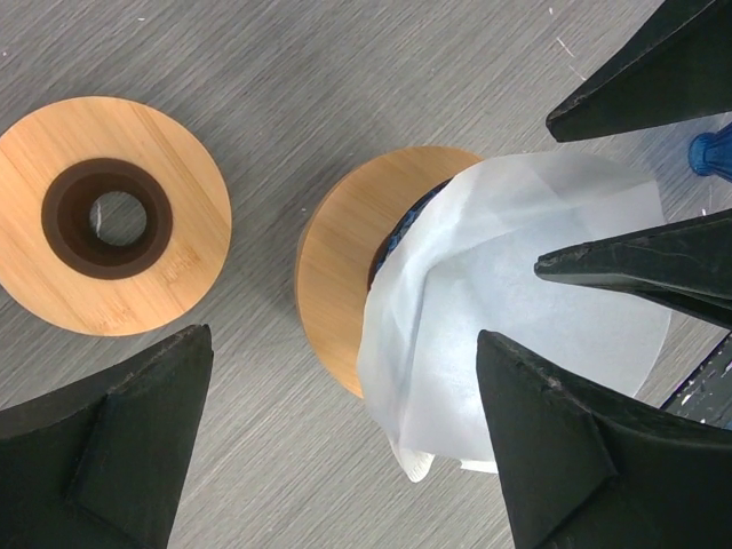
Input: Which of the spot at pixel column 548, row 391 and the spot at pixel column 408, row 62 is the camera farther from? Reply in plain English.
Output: Of the pair the spot at pixel column 548, row 391 and the spot at pixel column 408, row 62, the one farther out is the spot at pixel column 408, row 62.
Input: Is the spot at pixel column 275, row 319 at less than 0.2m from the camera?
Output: No.
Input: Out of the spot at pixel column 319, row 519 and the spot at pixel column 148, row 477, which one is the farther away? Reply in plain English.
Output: In terms of distance to the camera, between the spot at pixel column 319, row 519 and the spot at pixel column 148, row 477 the larger belongs to the spot at pixel column 319, row 519.
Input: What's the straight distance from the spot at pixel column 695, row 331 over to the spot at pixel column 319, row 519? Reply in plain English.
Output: A straight line from the spot at pixel column 695, row 331 to the spot at pixel column 319, row 519 would be 0.322m long.
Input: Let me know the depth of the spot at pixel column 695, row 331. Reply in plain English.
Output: The camera sees the spot at pixel column 695, row 331 at a depth of 0.395m.
